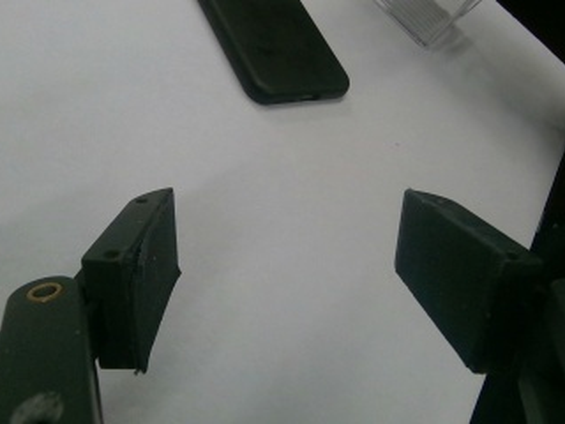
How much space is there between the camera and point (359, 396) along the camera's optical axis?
0.167 meters

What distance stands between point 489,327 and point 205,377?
100mm

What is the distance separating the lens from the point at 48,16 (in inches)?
6.96

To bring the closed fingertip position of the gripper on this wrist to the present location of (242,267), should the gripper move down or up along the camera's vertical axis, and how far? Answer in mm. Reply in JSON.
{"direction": "down", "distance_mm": 22}

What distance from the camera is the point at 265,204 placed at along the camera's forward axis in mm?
189

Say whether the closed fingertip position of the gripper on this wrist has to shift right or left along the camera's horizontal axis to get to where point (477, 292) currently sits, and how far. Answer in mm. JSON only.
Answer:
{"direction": "right", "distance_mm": 39}

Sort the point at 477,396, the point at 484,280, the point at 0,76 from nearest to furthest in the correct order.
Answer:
1. the point at 484,280
2. the point at 0,76
3. the point at 477,396

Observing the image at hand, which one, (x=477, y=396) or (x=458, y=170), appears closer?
(x=477, y=396)

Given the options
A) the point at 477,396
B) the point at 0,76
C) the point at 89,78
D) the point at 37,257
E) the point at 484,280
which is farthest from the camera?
the point at 477,396

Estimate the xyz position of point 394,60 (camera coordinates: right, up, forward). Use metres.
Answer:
(0.088, 0.119, 0.311)

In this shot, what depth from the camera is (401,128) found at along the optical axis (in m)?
0.272

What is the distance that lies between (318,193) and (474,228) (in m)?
0.126

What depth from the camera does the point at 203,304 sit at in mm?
152

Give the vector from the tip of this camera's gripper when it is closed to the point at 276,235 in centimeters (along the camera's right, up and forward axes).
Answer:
(-0.3, -0.9, 7.1)

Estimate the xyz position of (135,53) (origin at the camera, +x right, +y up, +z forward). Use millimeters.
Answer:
(-76, 82, 192)

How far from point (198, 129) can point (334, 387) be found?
0.134 meters

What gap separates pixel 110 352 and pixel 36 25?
17.5 cm

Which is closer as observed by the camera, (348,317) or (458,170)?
(348,317)

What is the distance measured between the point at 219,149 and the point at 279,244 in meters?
0.056

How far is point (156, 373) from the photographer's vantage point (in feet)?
0.434

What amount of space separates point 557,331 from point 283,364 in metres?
0.110

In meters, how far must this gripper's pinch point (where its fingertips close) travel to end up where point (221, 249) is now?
0.062

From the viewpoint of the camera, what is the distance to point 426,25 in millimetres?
363

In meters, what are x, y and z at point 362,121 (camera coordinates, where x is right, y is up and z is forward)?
(0.052, 0.059, 0.256)

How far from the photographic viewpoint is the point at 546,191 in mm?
328

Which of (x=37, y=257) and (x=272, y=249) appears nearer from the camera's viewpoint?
(x=37, y=257)

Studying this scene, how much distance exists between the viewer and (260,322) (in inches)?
6.30
